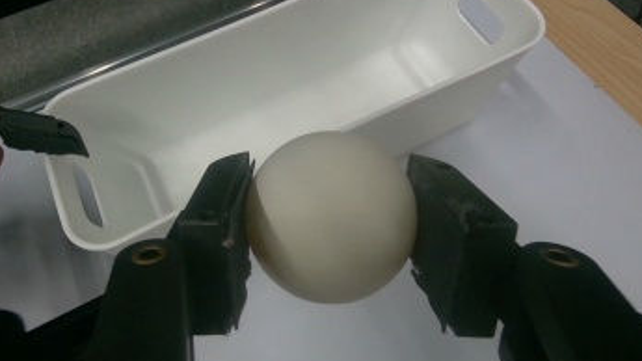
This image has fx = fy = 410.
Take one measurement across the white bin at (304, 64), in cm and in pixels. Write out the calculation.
Real size ≈ 27.7 cm
Edges: (54, 196), (526, 0)
Size in the image = √((526 − 54)² + (196 − 0)²) = 511 px
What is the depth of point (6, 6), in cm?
113.3
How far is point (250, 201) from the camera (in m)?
0.091
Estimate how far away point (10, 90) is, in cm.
120.5
